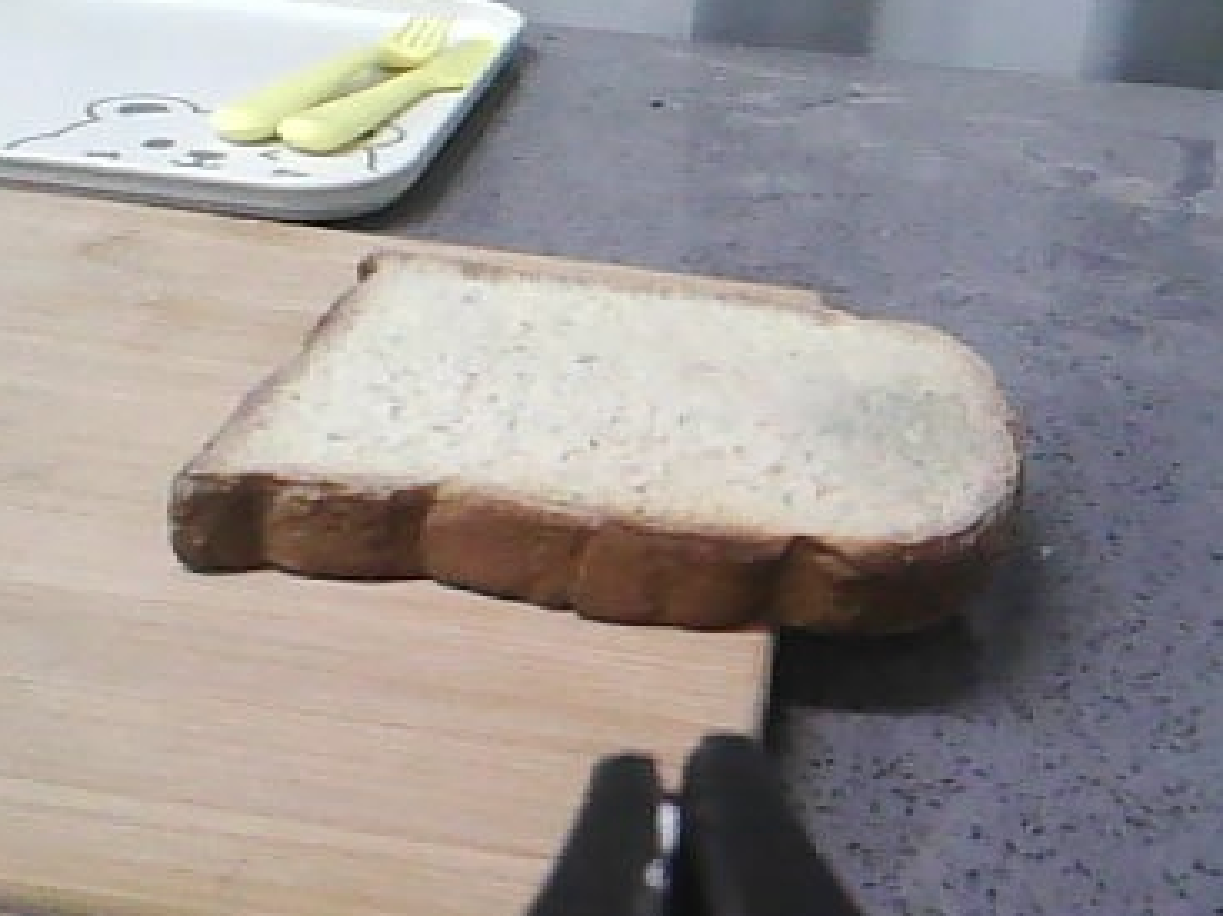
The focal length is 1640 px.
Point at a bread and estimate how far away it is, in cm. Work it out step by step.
Location: (668, 451)
Edges: (247, 399), (1014, 496)
Size in the image = sqrt((1014 - 247)^2 + (496 - 399)^2) = 773 px
True size ≈ 13.5 cm
Distance from the camera = focal length * true size / size in the image = 1640 * 13.5 / 773 = 28.6 cm
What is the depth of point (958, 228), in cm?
51.7
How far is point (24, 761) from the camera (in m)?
0.225
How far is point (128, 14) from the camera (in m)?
0.658
